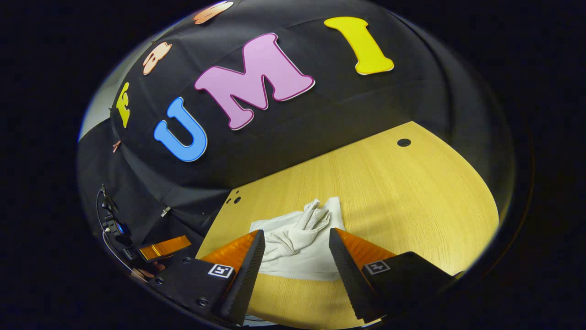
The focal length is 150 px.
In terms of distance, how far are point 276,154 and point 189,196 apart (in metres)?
0.71

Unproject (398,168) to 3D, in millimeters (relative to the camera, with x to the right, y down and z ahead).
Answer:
(322, 0, 372)

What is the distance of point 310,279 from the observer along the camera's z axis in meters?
0.23

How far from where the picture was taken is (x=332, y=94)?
0.45m

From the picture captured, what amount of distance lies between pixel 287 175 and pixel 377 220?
18.78 inches

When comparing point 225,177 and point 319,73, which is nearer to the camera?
point 319,73

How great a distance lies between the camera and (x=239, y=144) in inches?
24.21

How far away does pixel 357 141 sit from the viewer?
2.034 feet

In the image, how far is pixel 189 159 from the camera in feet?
2.11

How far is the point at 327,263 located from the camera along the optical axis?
0.24 meters

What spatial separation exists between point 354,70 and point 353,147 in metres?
0.37

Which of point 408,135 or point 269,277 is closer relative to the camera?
point 269,277

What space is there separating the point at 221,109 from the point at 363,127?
1.932ft

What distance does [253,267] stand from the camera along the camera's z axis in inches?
3.37

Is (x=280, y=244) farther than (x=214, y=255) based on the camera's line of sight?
Yes

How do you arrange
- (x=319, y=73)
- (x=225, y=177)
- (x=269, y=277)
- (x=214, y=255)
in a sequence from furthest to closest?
(x=225, y=177)
(x=319, y=73)
(x=269, y=277)
(x=214, y=255)

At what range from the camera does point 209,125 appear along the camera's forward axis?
52.8 centimetres

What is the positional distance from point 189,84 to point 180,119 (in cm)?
19.3

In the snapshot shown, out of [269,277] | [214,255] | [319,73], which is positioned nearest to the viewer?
[214,255]

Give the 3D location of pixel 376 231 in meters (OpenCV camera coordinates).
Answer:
(0.186, 0.160, 0.267)

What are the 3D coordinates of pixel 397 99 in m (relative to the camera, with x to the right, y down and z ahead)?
(0.430, -0.328, 0.430)

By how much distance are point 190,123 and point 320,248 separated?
2.341ft

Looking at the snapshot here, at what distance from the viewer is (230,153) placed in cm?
65.1
